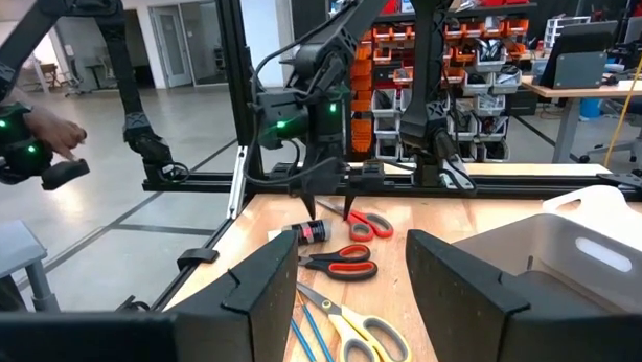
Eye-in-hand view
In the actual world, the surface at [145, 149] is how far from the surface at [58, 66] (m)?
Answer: ~5.94m
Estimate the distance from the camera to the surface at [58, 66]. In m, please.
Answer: ~5.08m
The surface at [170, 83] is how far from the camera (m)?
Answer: ~5.54m
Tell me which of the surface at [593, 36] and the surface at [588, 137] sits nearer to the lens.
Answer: the surface at [593, 36]
